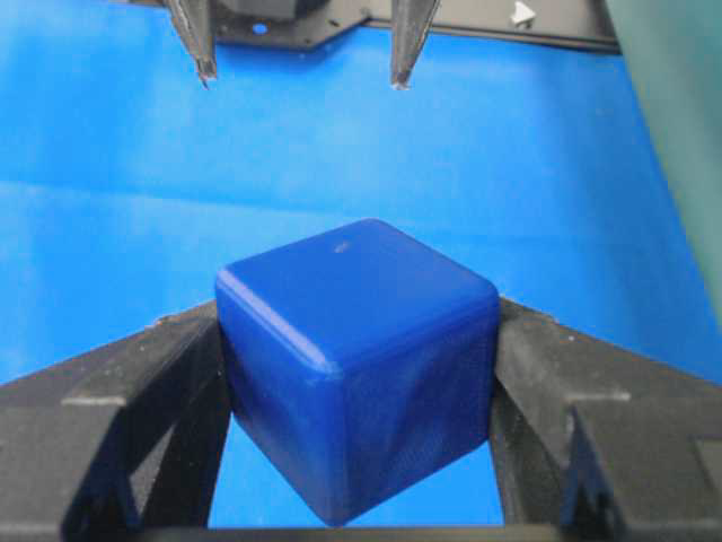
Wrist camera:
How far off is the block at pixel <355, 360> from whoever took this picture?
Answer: About 4.3 inches
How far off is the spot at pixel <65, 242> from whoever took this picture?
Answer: About 20.3 inches
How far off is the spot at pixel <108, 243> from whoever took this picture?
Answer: About 20.6 inches
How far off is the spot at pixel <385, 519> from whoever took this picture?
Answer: About 17.5 inches
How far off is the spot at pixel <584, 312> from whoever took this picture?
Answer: About 22.0 inches
